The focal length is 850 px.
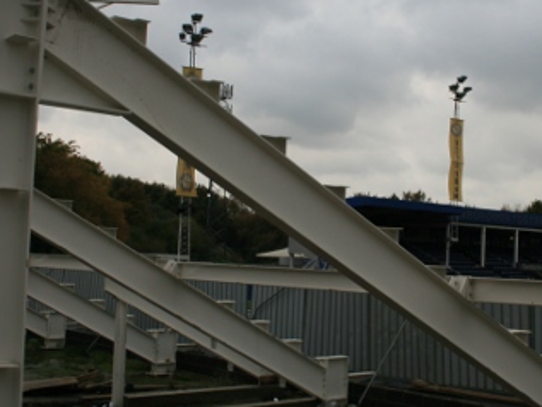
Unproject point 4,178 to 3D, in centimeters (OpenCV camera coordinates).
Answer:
(-179, -17, 582)

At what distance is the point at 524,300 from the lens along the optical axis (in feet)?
36.1

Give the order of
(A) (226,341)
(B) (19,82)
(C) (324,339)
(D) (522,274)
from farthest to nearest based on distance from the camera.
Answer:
(D) (522,274) → (C) (324,339) → (A) (226,341) → (B) (19,82)

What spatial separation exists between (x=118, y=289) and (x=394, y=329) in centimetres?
520

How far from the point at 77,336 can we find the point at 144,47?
730 inches

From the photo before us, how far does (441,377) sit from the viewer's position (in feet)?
49.7

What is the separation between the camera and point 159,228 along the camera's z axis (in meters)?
68.2

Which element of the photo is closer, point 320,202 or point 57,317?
point 320,202

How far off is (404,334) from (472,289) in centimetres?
469

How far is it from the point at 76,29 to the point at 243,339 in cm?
878

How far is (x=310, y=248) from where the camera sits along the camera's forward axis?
755 cm

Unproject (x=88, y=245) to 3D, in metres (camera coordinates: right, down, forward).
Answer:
(-2.50, 0.57, 11.85)

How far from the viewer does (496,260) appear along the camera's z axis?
1997 inches

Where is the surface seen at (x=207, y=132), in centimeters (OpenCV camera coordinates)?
(-50, -56, 680)

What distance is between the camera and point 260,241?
234ft

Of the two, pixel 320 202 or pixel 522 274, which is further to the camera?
pixel 522 274

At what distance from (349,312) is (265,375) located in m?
2.19

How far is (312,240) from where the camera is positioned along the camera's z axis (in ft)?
24.5

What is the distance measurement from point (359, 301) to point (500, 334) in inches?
328

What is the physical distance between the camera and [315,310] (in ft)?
61.1

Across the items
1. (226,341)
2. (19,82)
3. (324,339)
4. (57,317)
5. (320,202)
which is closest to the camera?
(19,82)

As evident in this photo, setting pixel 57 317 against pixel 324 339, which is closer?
pixel 324 339

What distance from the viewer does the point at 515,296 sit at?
11023mm
